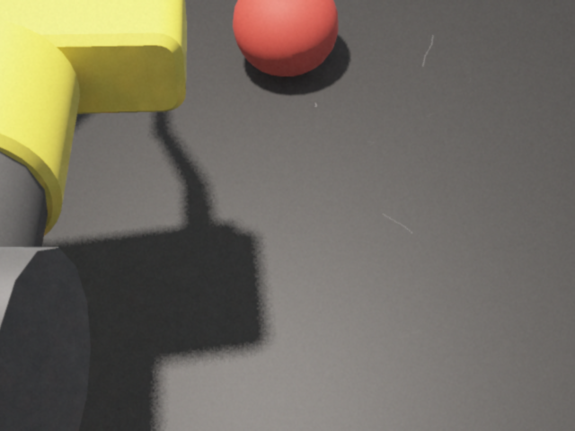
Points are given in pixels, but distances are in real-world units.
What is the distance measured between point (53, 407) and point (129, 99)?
152 millimetres

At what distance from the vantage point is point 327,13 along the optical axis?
1.737 ft

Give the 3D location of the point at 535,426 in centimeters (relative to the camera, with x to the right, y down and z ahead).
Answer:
(12.1, 10.2, 40.0)

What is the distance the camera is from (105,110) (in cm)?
35.8

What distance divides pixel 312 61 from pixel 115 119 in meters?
0.137

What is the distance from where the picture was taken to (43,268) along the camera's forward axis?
9.35 inches

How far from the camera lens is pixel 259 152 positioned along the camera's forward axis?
52.6 cm

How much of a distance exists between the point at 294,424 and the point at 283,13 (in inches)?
9.96

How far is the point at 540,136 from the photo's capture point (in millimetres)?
515

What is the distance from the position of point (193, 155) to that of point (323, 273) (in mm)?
124

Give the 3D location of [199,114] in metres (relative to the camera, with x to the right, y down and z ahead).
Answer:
(-0.058, -0.067, 0.552)

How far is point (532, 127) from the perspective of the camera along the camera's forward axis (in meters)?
0.521

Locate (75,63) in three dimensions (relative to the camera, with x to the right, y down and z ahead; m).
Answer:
(-0.086, -0.062, 0.340)

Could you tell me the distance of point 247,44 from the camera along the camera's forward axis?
1.753 ft

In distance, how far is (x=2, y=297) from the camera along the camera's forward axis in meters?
0.216

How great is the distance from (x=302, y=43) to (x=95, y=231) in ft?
0.569

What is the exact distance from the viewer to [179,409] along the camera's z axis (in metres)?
0.421
